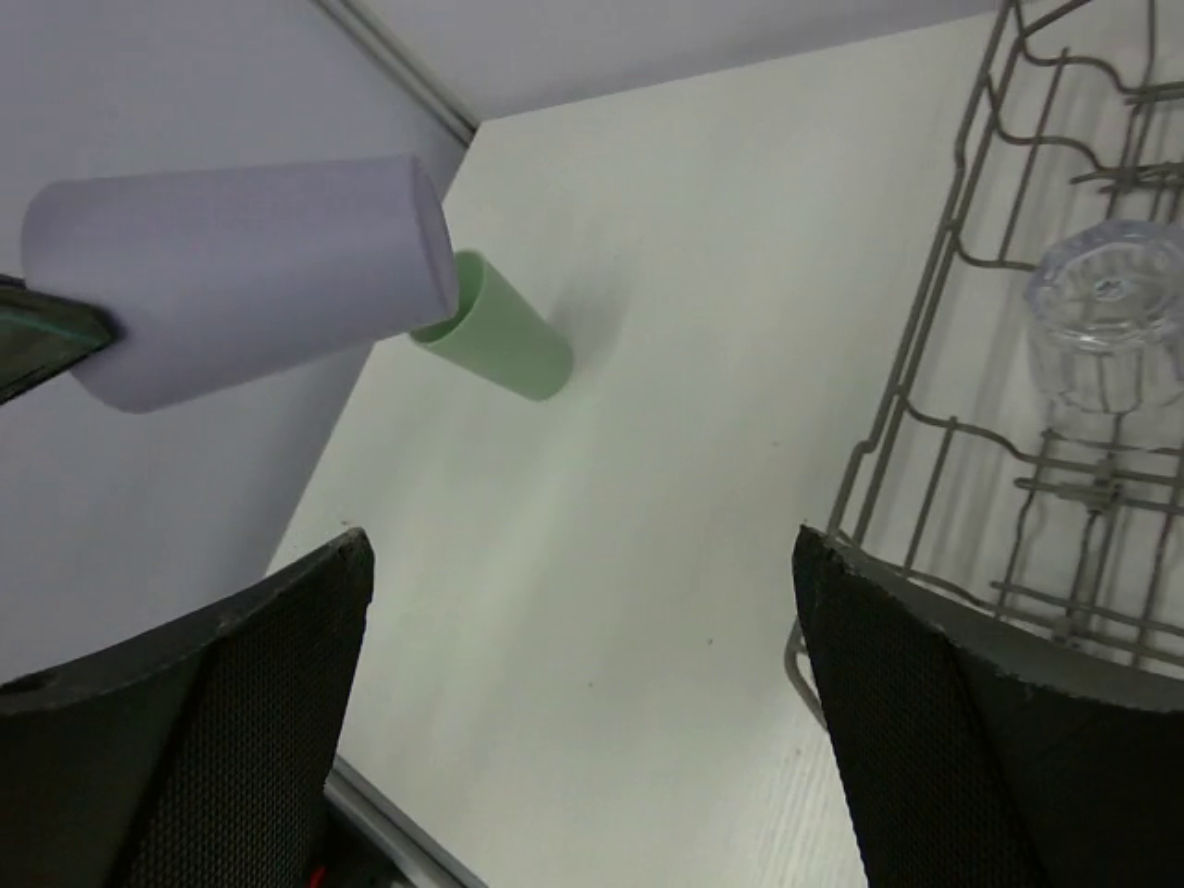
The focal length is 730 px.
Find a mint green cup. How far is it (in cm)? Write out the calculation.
Location: (502, 333)
Edges: (479, 374), (522, 297)
Size in pixels = sqrt((522 - 479)**2 + (374 - 297)**2) = 88 px
Physical size ~ 7.1 cm
Distance from the camera = focal length * physical size / size in pixels = 730 * 7.1 / 88 = 58.9 cm
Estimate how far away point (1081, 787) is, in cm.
6.1
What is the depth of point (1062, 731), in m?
0.063
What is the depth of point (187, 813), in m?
0.082
